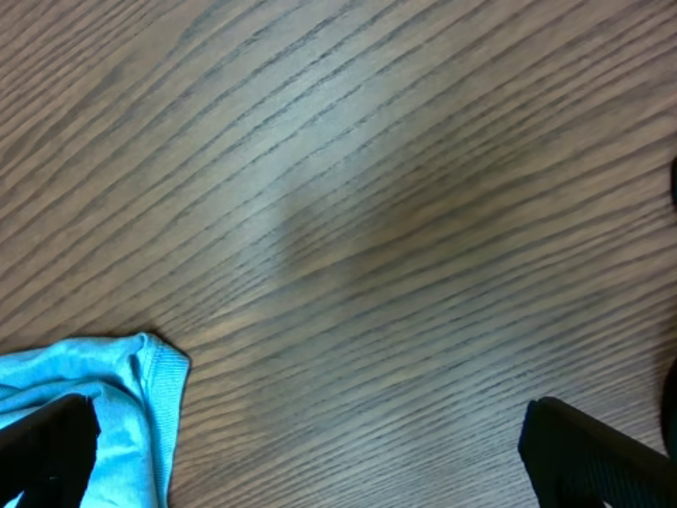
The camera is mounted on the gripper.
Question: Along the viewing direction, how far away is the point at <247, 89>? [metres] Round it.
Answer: 0.19 m.

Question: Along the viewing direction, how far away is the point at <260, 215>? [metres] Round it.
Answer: 0.21 m.

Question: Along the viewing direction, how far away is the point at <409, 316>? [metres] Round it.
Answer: 0.21 m.

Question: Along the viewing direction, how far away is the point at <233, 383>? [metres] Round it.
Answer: 0.23 m.

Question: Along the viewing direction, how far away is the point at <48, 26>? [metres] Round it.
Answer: 0.19 m.

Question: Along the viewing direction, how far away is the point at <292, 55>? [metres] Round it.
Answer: 0.19 m.

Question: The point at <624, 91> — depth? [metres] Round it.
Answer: 0.19 m.

